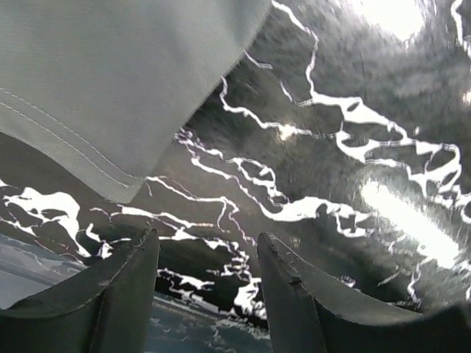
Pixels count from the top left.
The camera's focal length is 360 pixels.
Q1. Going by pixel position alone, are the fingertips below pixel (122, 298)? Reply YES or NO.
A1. NO

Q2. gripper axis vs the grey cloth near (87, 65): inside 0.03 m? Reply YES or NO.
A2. NO

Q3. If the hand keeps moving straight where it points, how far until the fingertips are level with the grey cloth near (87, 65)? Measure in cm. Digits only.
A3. 6.1

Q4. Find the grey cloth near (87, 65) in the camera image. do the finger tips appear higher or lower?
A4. lower

